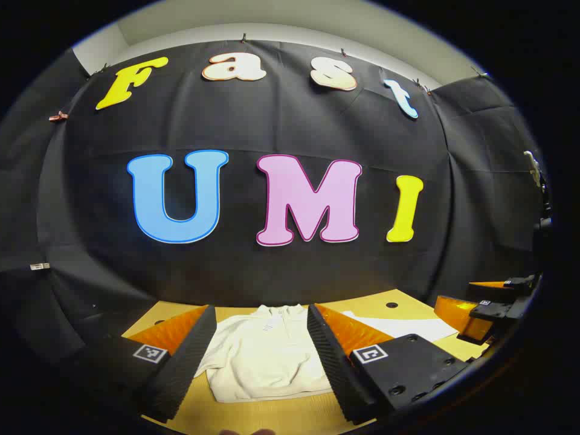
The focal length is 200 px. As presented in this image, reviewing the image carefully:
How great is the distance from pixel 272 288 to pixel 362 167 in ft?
1.848

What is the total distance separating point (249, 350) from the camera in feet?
1.275

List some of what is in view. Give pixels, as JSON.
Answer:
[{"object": "pale ceiling strip", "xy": [263, 18]}]

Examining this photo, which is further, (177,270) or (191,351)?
(177,270)

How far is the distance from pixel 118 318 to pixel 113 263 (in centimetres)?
28.8

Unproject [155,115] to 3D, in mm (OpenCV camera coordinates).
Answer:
(-422, -393, 436)

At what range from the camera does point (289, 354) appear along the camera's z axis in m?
0.382

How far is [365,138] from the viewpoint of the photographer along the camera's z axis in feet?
1.933

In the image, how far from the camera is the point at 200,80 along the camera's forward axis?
44.7cm

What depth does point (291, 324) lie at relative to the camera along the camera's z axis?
528 millimetres

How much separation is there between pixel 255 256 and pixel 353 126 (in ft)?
1.956

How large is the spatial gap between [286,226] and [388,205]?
15.10 inches

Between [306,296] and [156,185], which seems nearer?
[156,185]

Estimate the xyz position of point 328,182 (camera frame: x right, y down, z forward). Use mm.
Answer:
(122, -121, 582)

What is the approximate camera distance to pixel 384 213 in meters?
0.641

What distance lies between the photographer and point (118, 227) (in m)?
0.471

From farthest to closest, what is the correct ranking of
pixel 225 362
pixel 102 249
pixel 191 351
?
1. pixel 102 249
2. pixel 225 362
3. pixel 191 351

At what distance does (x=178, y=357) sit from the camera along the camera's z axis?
0.060 metres
